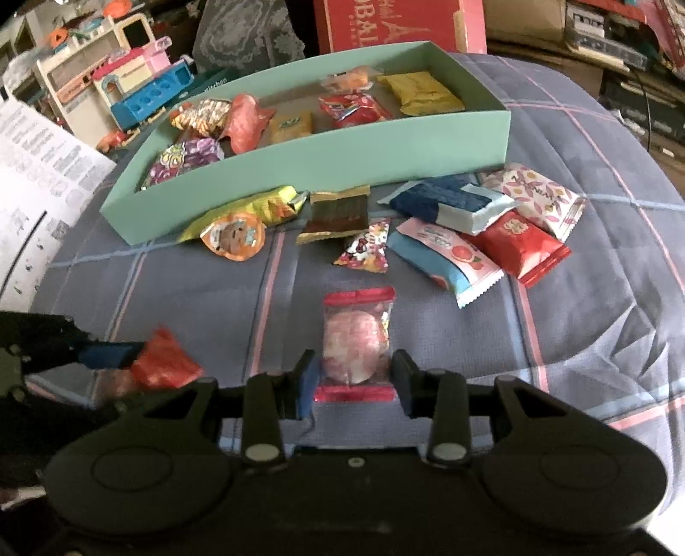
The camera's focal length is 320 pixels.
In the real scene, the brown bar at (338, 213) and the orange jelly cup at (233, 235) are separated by 7.9 centimeters, point to point.
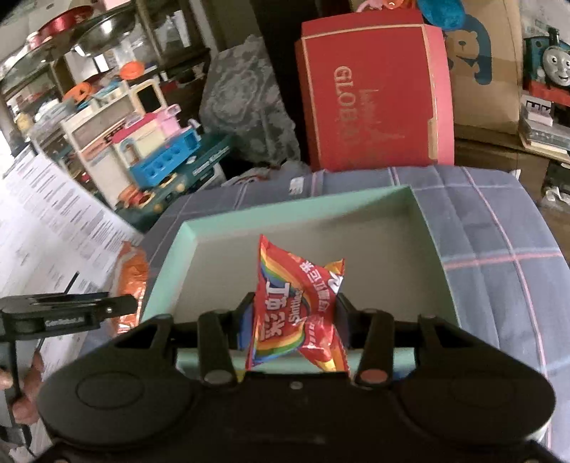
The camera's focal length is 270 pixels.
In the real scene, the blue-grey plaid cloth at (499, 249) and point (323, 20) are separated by 57.0 centimeters, point to point.
